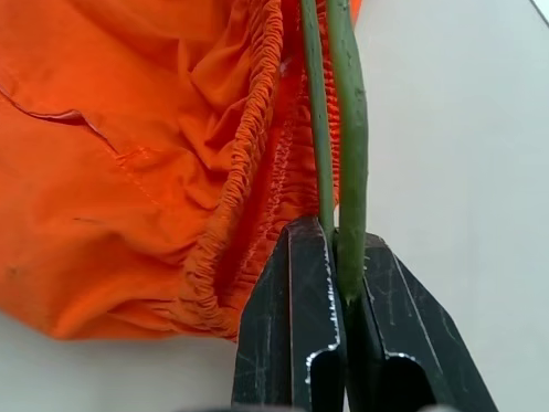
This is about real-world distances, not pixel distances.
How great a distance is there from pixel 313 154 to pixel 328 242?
0.029 m

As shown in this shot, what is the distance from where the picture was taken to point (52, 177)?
0.391 ft

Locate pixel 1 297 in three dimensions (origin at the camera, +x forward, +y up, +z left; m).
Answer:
(0.105, -0.022, 0.064)

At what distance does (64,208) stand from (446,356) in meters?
0.096

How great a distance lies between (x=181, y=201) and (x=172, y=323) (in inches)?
1.31

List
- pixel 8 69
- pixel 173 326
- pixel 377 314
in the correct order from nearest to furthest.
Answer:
pixel 377 314 → pixel 173 326 → pixel 8 69

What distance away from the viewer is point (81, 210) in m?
0.113

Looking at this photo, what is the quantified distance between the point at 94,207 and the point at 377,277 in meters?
0.078

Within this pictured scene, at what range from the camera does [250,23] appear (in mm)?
122

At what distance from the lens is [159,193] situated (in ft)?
0.392

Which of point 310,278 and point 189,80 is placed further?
point 189,80

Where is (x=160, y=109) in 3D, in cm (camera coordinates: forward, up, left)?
(13.7, 3.0, 3.5)

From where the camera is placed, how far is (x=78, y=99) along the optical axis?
0.138 metres

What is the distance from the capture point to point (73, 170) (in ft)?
0.397

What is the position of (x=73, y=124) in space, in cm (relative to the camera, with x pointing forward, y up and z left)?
(13.3, 2.5, 6.0)

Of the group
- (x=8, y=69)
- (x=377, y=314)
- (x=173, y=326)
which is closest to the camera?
(x=377, y=314)

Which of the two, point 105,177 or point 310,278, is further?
point 105,177

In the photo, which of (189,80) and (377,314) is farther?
(189,80)

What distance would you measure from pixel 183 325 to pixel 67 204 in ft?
0.147

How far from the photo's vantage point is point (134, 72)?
14.4cm

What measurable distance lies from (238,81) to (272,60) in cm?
2.2

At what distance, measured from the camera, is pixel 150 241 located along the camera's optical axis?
0.104 metres

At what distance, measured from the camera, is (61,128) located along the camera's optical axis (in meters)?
0.131
